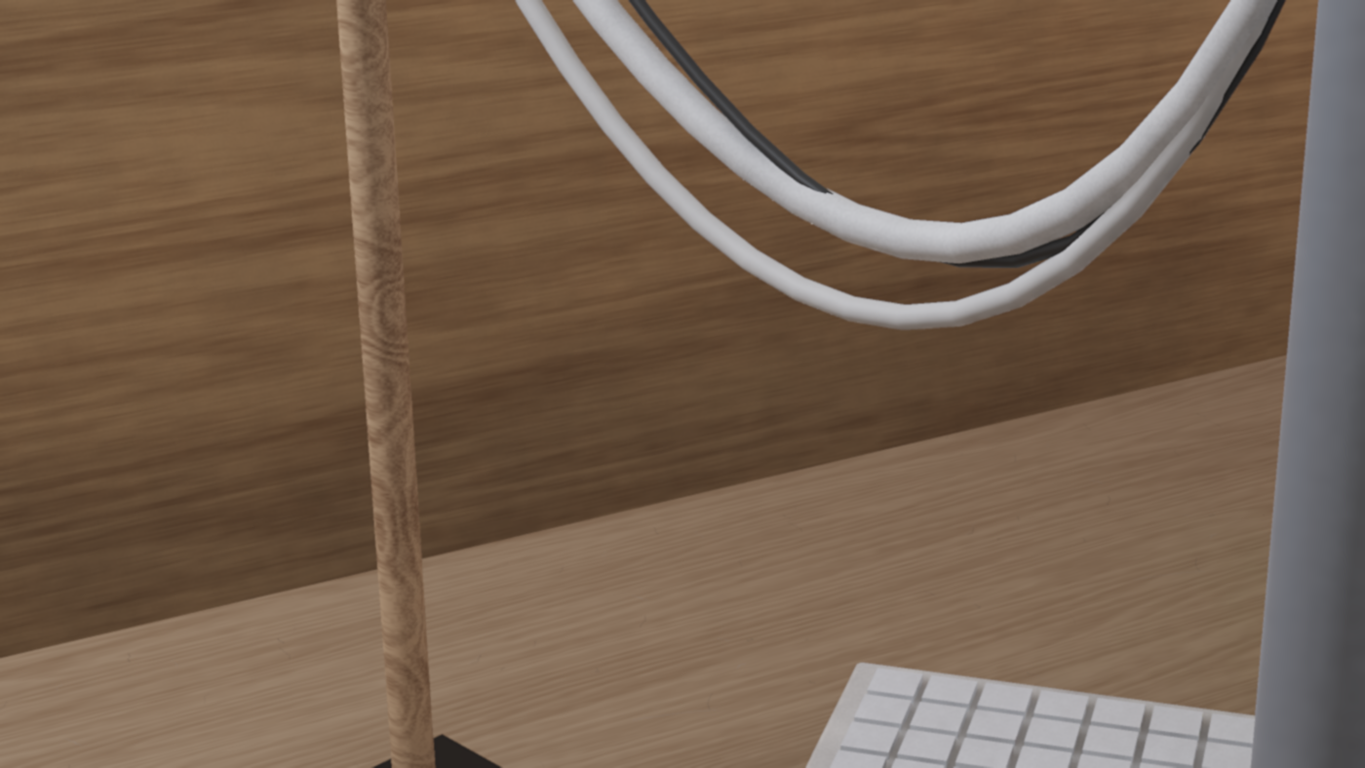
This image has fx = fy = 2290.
depth at the surface at (20,661) (centimetres) = 84.4
distance camera to the surface at (108,42) (centimetres) = 90.0
range the surface at (20,661) to the surface at (333,175) (centimetres) = 24.4
